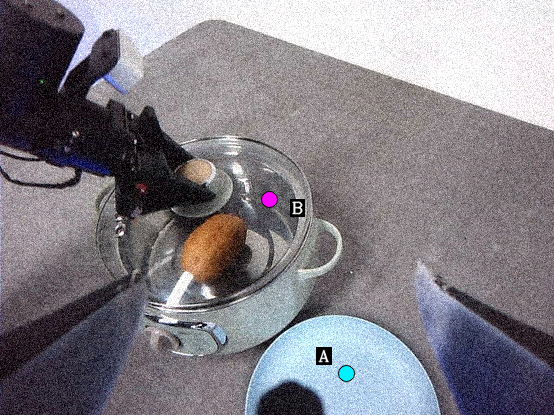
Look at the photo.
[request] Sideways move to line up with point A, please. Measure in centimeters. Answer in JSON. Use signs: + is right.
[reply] {"right_cm": 7.2}
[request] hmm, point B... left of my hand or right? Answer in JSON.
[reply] {"value": "left"}
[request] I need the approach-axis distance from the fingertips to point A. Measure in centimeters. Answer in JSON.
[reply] {"value_cm": 23.2}
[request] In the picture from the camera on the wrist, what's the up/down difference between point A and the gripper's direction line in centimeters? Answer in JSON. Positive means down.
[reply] {"down_cm": 26.7}
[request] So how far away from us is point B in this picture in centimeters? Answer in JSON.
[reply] {"value_cm": 51.1}
